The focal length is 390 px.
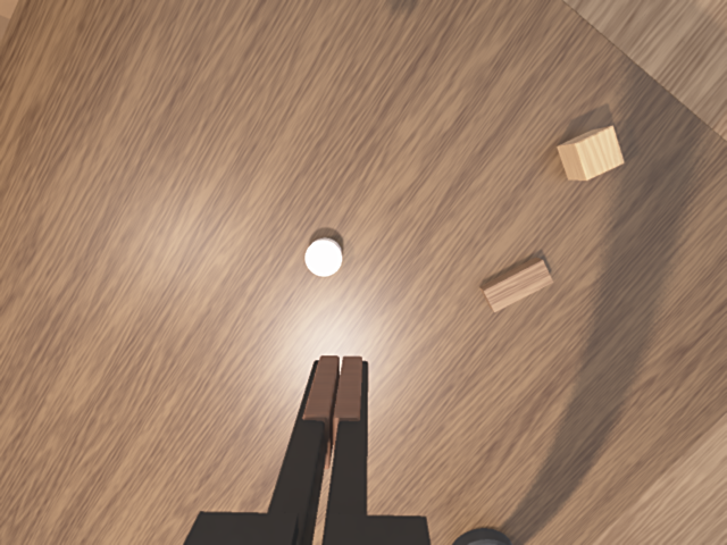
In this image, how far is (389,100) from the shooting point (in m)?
0.40

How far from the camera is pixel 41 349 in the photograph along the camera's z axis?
46.1 cm

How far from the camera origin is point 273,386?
473mm

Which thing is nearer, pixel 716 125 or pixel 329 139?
pixel 329 139

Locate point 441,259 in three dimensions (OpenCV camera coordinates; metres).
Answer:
(0.087, -0.015, 0.437)

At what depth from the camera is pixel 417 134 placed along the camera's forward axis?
40.6 centimetres

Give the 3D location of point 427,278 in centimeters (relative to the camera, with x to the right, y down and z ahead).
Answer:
(7.3, 0.7, 44.2)

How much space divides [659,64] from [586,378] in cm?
102.0

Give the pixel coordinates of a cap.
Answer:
(324, 257)

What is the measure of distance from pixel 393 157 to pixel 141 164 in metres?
0.27

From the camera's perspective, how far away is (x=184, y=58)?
1.275 ft

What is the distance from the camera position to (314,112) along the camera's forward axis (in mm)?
401

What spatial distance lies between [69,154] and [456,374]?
48.9cm

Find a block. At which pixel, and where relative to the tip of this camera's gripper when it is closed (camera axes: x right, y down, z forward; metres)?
(516,284), offset (0.175, -0.026, 0.280)

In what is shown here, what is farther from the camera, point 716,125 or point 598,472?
point 716,125

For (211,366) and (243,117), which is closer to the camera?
(243,117)

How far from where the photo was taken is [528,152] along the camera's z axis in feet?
1.35

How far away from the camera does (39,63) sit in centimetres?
38.9

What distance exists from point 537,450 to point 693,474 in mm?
1317
